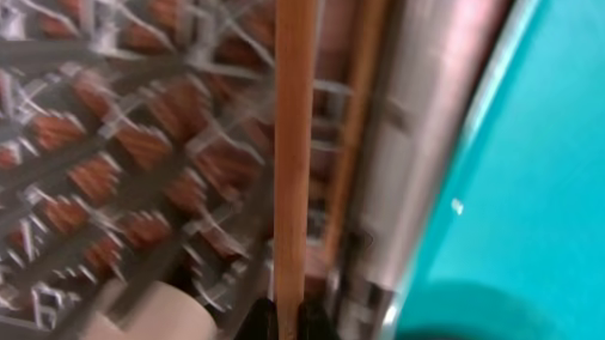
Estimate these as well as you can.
[request] please estimate depth for the point at <41, 40>
In m, please. Number only.
[reply] 0.207
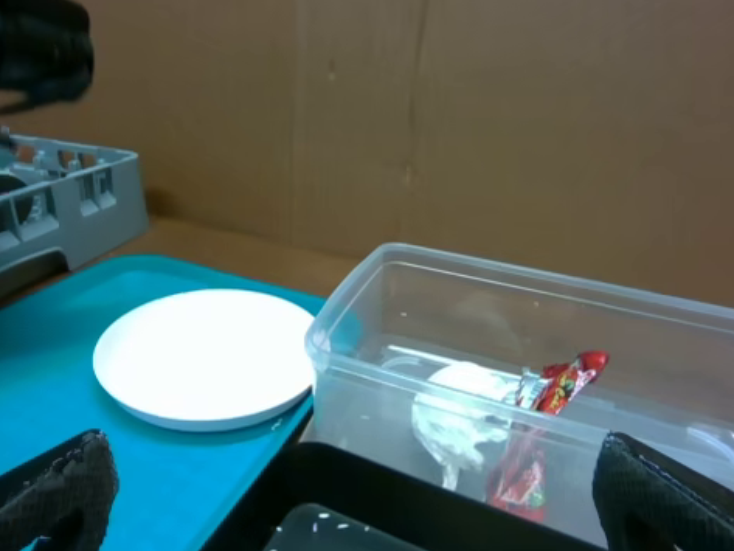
[request] please estimate depth for the point at <682, 211>
In m, please. Number only.
[reply] 0.524
